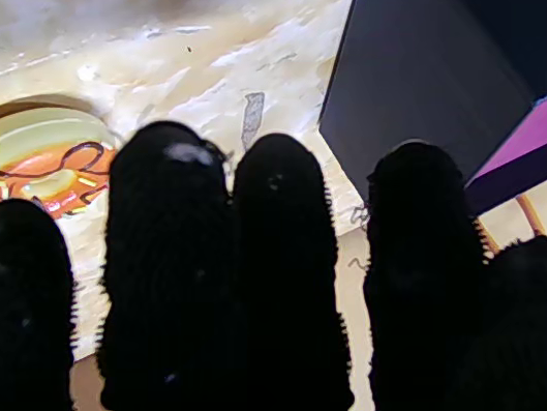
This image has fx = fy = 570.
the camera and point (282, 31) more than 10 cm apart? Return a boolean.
true
